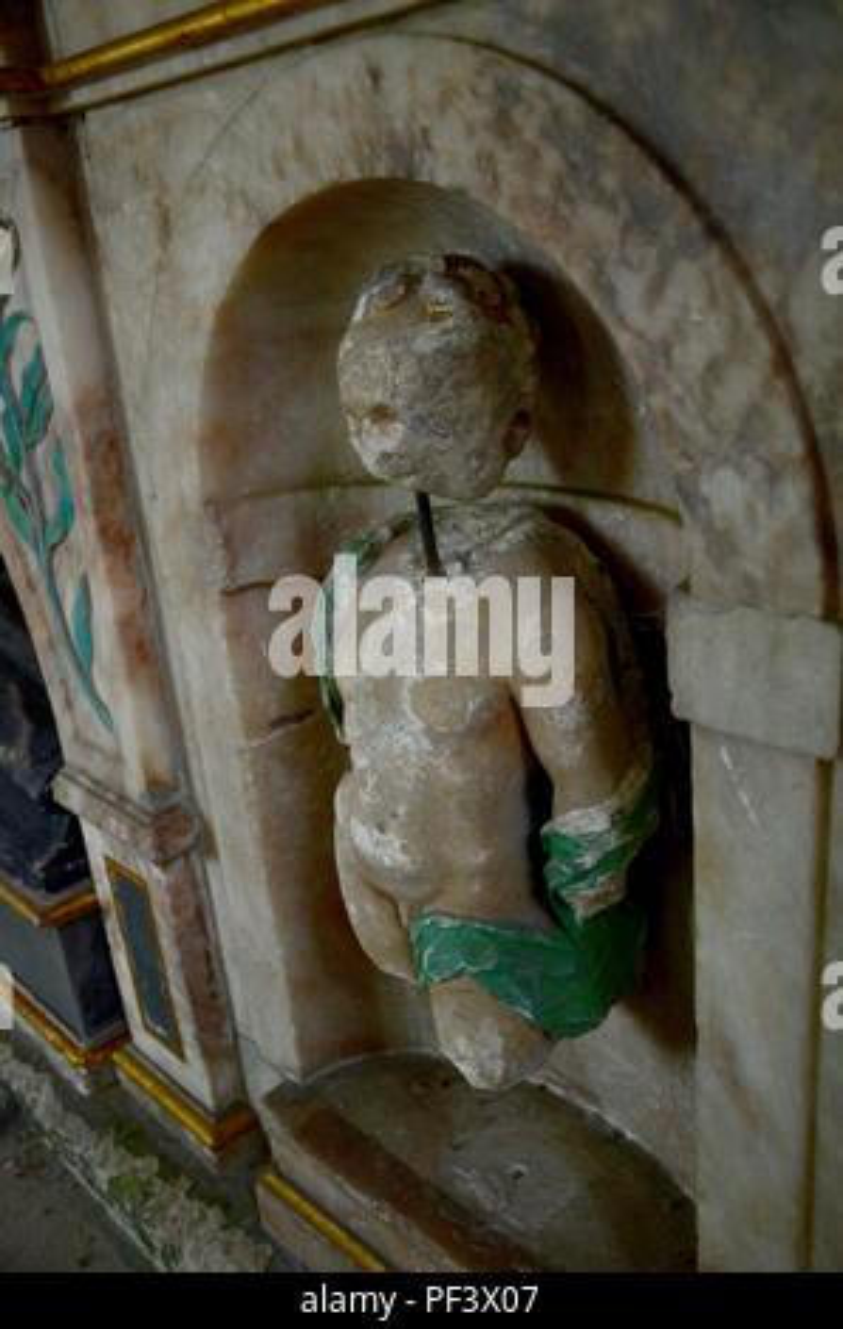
Compare the stone putto statue located at column 471, row 753 with the stone base slab located at column 456, row 1180: which one is closer to the camera? Answer: stone putto statue
If I drew a straight line from the stone base slab located at column 456, row 1180 to the stone putto statue located at column 471, row 753, how long would it be (inches)? Number only. Answer: 14.3
Depth reading at the arched stone niche located at column 601, row 462 (inches)? Number only. Answer: 36.6
Camera distance of the metal rod in neck located at column 428, row 535 (inches)? Number only. Answer: 36.2
Estimate how far from the lens point column 80, row 159 is. In inches, please. Number only. Answer: 41.7
